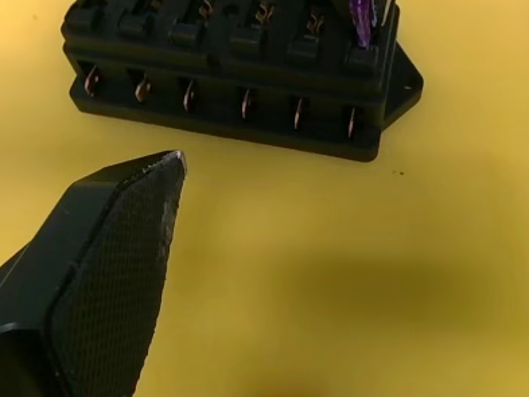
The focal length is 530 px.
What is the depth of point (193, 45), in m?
0.14
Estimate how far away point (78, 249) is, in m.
0.06
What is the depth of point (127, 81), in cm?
14.9
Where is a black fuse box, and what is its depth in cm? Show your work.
Pixel: (212, 47)
Edges: (65, 19), (422, 82)
Size in pixels = √((422 − 65)² + (82 − 19)²) = 363 px
Physical size ≈ 9.9 cm
Distance from the camera = focal length × physical size ÷ size in pixels = 530 × 9.9 ÷ 363 = 14.5 cm
